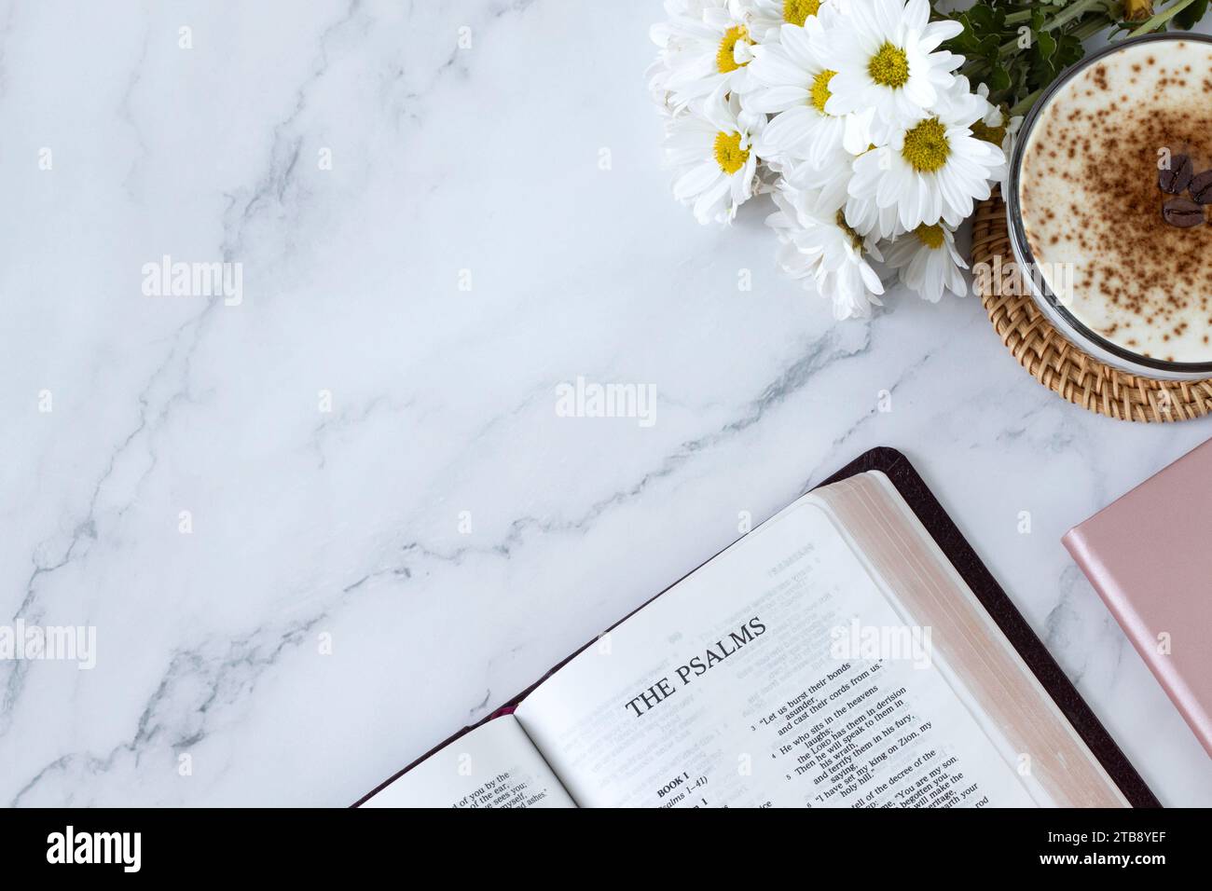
> From this photo, how wide is the white daisy flower @ (929,165)?
Roughly 4.1 cm
> The dark brown book cover @ (989,604) from the open bible book @ (798,685), distance?
Roughly 6.7 cm
